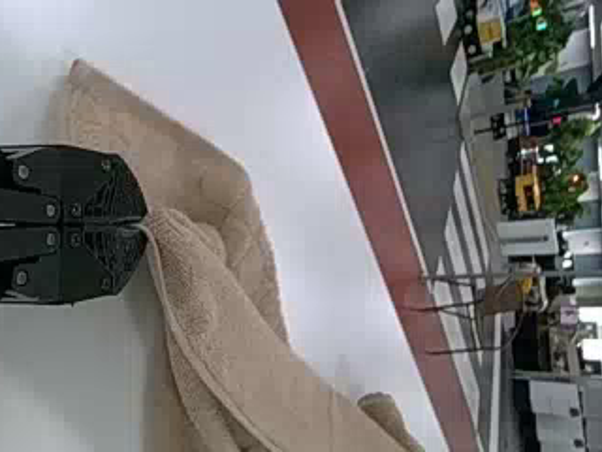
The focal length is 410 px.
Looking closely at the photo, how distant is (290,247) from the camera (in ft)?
1.398

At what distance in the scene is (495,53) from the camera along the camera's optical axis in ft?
25.328

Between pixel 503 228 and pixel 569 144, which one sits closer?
pixel 503 228

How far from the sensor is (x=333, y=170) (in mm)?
525

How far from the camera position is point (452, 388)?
4189 millimetres

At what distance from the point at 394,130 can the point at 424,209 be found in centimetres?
92.4

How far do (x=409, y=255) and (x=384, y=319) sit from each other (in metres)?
2.911

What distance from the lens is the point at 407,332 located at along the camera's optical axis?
3.171 meters

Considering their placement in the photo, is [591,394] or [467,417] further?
[591,394]

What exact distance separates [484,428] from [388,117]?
4.395 meters

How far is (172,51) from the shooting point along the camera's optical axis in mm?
312

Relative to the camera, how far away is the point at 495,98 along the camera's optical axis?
8224mm

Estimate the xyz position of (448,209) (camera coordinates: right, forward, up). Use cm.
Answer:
(175.4, 493.7, 19.2)

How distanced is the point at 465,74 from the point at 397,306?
19.542 feet

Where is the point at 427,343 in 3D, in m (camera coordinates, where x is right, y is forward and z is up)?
(1.102, 3.601, -1.025)

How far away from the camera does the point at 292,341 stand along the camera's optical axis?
41.4cm

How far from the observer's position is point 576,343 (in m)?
8.300

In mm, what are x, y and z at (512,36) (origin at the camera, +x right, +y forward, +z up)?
(4011, 7850, 3596)

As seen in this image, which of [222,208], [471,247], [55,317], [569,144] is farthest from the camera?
[569,144]

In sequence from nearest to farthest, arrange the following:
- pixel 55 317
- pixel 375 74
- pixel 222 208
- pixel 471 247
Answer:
pixel 55 317
pixel 222 208
pixel 375 74
pixel 471 247

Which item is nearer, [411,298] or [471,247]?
[411,298]

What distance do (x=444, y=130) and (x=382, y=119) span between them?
2378 millimetres

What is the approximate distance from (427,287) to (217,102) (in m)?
3.706
